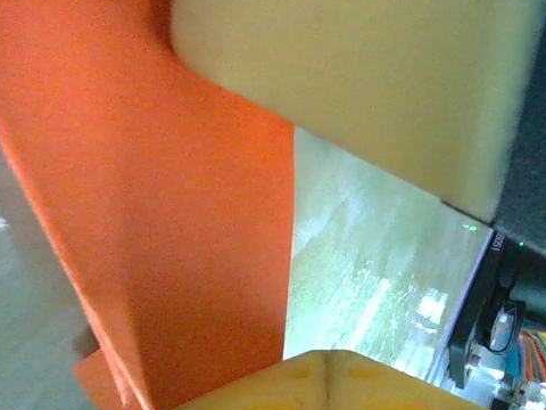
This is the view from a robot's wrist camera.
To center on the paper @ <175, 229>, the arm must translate left.
